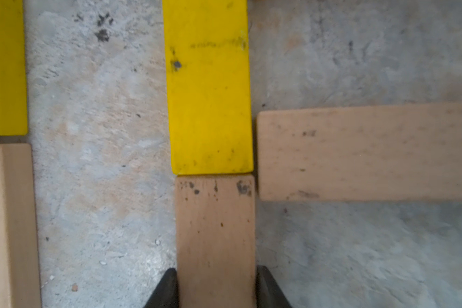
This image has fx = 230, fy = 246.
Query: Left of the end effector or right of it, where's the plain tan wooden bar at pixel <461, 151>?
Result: right
